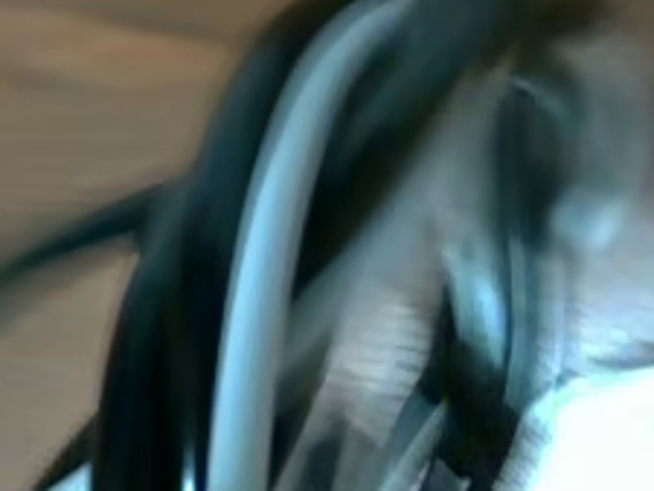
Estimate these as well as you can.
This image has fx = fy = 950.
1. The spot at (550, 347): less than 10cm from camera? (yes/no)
no
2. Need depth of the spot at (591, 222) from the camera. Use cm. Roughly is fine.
18cm
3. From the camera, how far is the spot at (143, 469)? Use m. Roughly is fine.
0.07m
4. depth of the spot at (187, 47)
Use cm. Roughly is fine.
22cm
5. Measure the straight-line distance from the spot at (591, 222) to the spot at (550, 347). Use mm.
26mm
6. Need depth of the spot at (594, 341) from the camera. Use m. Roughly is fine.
0.19m
